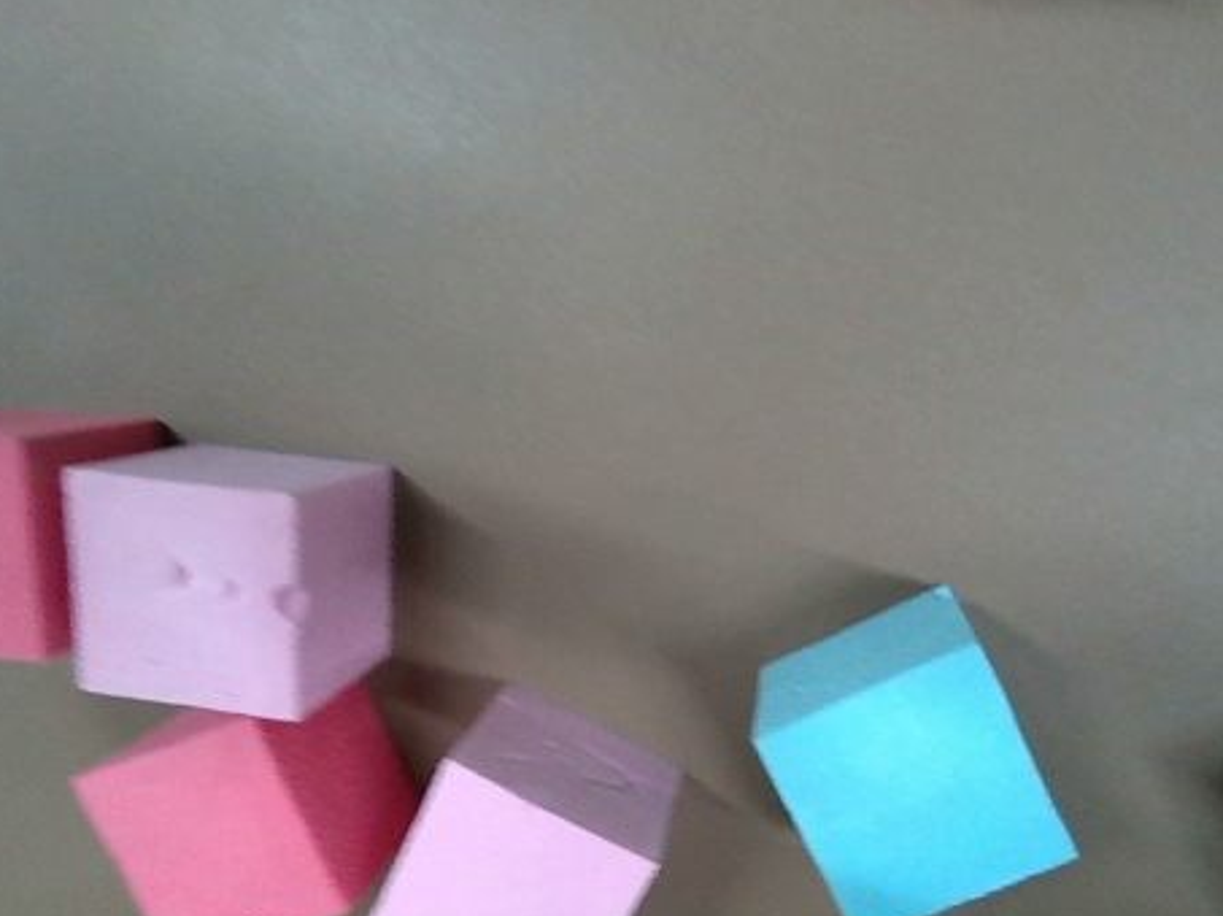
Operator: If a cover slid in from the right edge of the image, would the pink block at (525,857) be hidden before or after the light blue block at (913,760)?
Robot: After.
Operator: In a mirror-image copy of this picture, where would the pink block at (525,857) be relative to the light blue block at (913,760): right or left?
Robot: Right.
